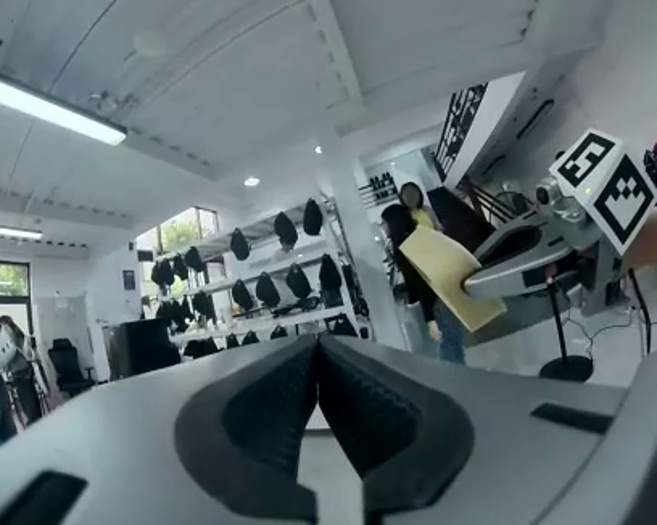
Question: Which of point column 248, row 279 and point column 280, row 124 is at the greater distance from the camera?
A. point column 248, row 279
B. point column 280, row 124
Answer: B

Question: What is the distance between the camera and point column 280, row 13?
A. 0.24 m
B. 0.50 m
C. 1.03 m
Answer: C

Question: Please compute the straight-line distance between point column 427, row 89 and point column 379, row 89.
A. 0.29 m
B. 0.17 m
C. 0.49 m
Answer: C

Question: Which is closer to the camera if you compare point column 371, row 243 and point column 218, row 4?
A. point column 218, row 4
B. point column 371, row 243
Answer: A

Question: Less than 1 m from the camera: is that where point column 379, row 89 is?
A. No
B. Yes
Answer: A

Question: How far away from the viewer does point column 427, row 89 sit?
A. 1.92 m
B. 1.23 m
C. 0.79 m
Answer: A

